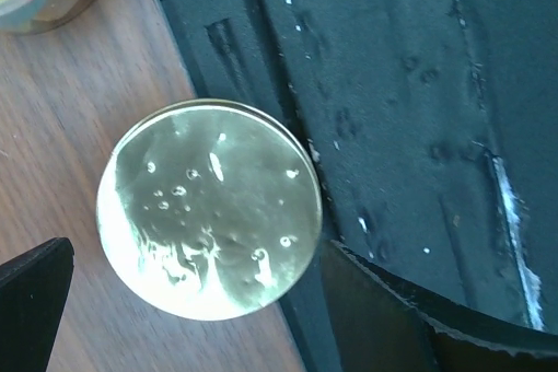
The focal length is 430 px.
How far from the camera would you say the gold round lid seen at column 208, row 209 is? 153mm.
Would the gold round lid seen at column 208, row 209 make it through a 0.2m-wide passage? Yes.
